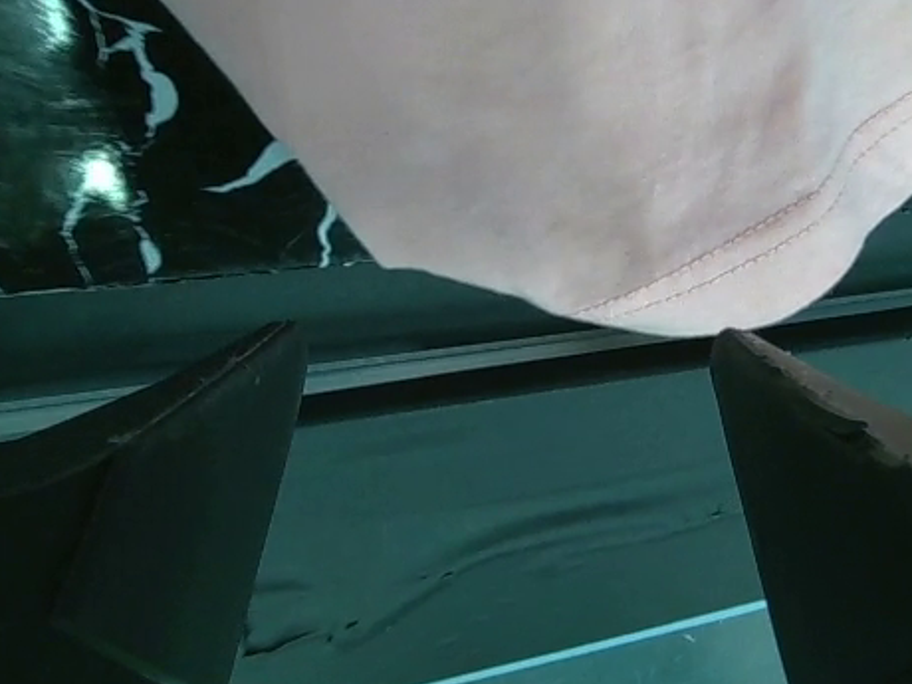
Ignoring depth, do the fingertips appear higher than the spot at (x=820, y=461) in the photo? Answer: yes
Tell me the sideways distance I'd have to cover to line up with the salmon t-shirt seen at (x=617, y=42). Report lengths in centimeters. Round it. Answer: 2 right
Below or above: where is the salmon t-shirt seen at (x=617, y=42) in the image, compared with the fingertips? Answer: above
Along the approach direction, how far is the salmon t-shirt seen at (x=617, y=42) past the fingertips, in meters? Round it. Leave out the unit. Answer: 0.05
